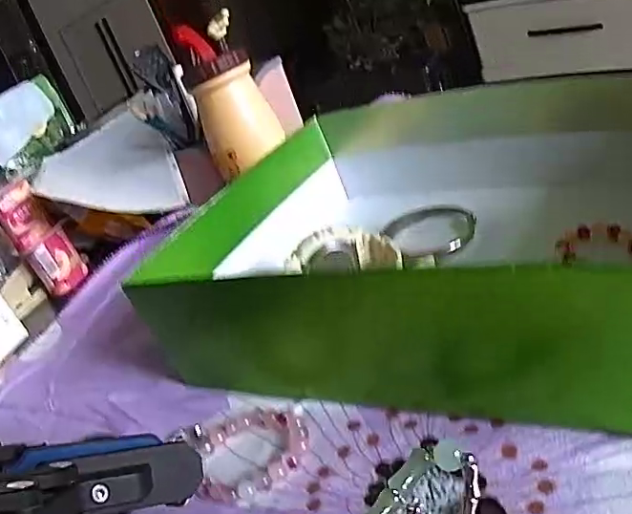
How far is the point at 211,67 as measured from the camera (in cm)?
48.8

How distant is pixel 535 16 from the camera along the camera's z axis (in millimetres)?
1643

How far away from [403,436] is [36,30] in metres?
3.435

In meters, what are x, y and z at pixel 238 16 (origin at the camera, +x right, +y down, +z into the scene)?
(-0.478, -1.435, 3.261)

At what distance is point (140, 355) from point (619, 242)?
0.297m

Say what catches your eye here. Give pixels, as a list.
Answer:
- jade charm (393, 504)

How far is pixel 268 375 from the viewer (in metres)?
0.272

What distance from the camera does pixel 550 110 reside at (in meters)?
0.330

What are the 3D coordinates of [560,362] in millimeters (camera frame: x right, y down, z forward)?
(81, 33, 180)

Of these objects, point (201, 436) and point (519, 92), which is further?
point (519, 92)

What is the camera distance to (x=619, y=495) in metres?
0.164

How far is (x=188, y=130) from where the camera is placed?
60.1 cm

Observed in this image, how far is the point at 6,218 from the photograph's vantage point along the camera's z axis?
0.529 meters

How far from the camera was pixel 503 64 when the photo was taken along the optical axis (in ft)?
5.847

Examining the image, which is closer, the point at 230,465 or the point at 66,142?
the point at 230,465

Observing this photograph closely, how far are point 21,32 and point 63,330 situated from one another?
12.144 feet

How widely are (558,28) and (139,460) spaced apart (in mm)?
1844

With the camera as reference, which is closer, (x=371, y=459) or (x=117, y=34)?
(x=371, y=459)
